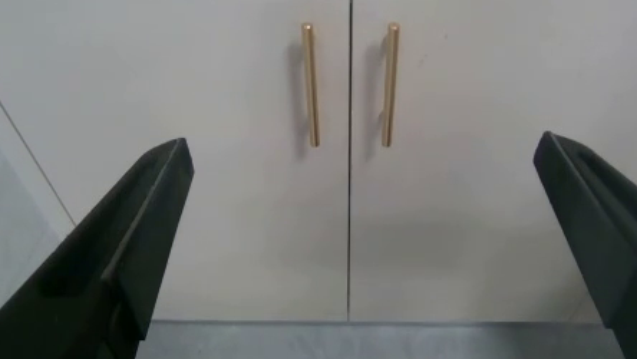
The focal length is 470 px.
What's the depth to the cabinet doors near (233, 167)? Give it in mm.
556 millimetres.
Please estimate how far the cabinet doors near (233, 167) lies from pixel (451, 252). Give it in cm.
33.5 centimetres.
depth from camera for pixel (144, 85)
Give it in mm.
477 millimetres.
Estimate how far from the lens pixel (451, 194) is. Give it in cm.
58.2 centimetres.
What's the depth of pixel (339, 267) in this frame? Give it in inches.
27.7 inches.
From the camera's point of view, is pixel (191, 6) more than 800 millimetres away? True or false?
False.
